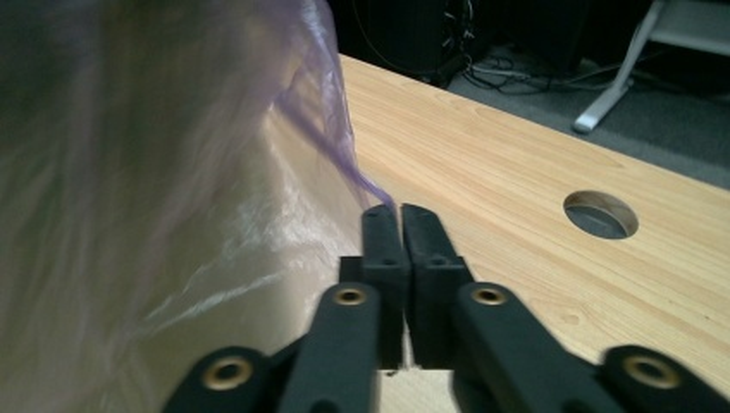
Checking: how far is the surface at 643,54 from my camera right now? 60.6 in
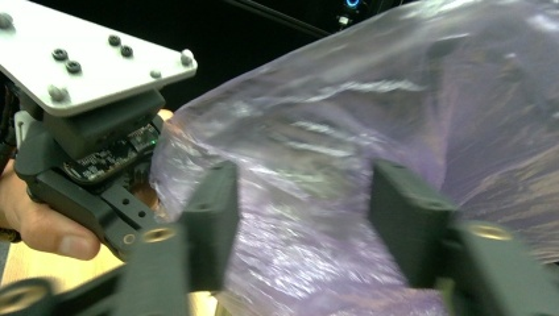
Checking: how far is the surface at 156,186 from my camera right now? 6.1 in
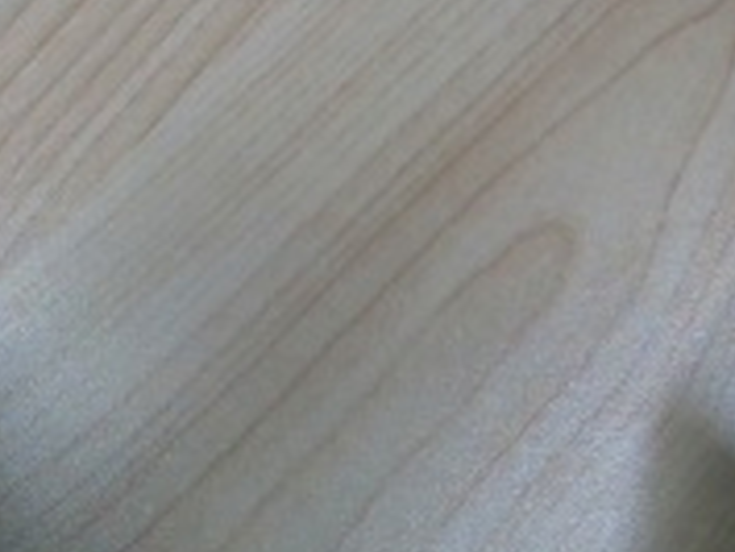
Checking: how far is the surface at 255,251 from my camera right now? 4.2 in
